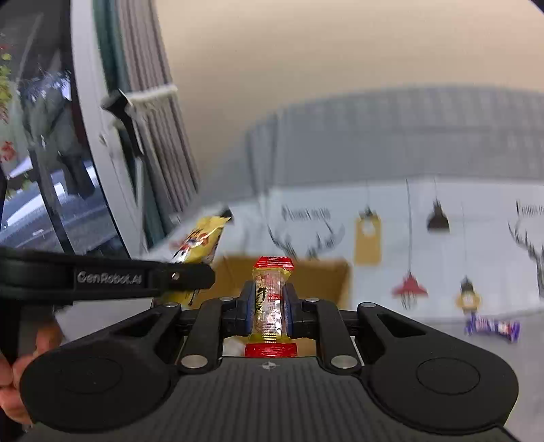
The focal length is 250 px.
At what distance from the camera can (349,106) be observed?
1.987ft

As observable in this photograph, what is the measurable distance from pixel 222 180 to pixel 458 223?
675 millimetres

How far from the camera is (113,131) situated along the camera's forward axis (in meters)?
0.913

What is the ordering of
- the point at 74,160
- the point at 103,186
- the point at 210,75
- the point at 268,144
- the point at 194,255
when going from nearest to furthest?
the point at 194,255
the point at 268,144
the point at 210,75
the point at 103,186
the point at 74,160

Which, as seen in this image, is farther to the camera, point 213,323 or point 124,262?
point 124,262

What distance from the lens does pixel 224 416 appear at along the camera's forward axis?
0.040m

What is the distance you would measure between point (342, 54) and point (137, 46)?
843 millimetres

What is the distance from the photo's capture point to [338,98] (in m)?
0.624

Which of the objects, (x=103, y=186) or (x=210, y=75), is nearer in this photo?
(x=210, y=75)

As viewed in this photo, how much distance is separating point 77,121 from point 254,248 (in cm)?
126.4

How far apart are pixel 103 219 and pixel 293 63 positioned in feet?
8.326

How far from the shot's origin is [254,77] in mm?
812

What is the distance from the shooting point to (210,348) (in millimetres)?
63

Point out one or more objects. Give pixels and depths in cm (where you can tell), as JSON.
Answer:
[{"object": "cardboard box", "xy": [319, 278], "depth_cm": 47.1}, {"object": "purple snack packet", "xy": [493, 328]}, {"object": "window", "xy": [51, 136]}]

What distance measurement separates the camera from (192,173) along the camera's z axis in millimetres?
1123

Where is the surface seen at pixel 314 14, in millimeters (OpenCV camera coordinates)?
(145, -718, 612)

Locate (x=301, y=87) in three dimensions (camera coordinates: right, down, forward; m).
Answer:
(0.102, -0.478, 0.753)

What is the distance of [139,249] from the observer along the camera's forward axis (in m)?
1.151
